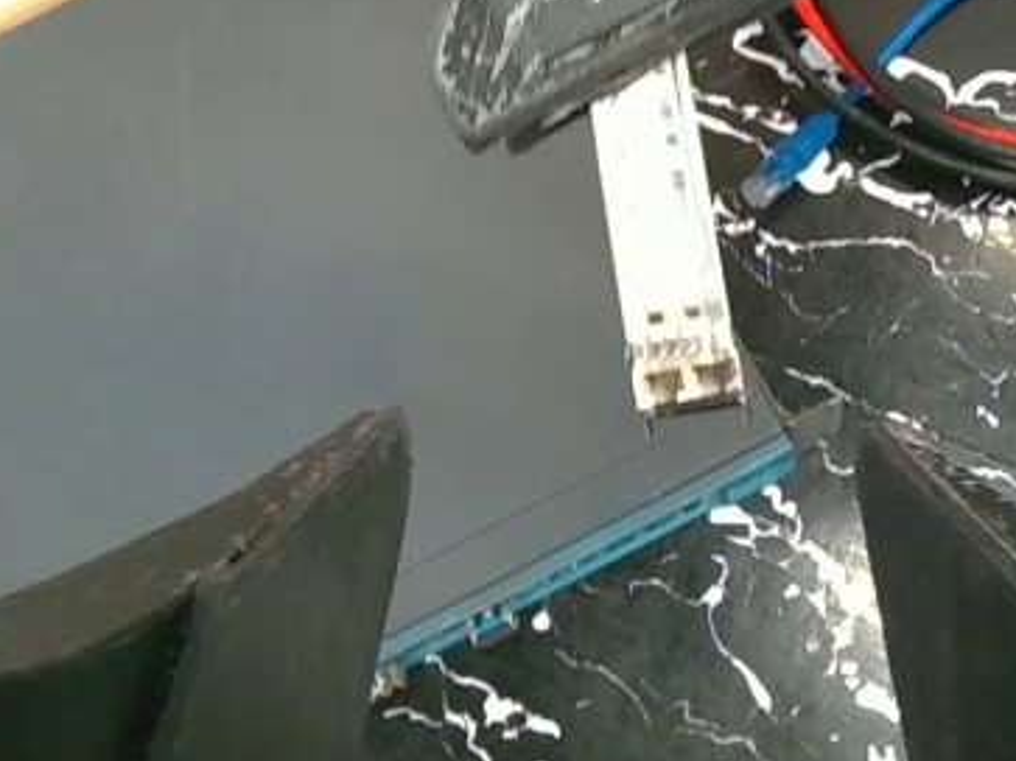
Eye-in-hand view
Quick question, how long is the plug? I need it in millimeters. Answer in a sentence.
The actual length of the plug is close to 42 mm.

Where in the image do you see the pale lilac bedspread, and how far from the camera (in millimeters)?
I can't spot any pale lilac bedspread.

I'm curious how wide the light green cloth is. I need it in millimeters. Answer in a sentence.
I can't find the light green cloth in this picture.

